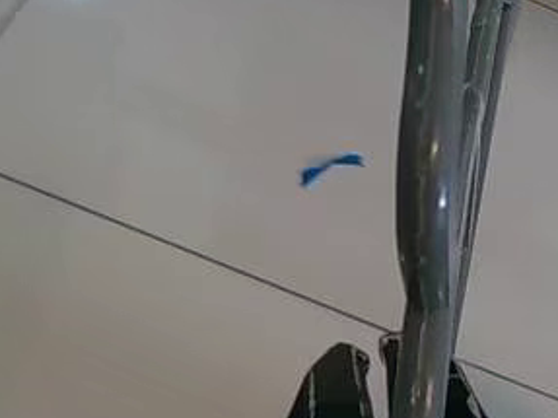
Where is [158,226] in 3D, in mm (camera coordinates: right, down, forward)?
(-132, 20, 890)

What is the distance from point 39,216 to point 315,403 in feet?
2.75

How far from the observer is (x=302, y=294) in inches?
34.24

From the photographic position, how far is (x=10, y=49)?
985 mm

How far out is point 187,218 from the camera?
0.90 meters

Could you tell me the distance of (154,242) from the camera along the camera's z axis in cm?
88.1

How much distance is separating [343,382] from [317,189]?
0.85 m

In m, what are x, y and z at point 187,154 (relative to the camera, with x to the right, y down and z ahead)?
(-0.106, -0.062, 0.944)

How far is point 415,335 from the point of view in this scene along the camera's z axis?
0.232 ft

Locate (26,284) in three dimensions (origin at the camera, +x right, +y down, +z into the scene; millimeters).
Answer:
(-262, 80, 842)

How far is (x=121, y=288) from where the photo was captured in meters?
0.85

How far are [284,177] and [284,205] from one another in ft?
0.12

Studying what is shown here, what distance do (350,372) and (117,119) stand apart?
2.927ft

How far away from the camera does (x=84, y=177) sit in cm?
90.9

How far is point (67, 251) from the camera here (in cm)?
86.4

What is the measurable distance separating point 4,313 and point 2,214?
11.5 centimetres

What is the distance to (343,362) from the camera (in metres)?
0.10

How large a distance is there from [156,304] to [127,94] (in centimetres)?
27.6
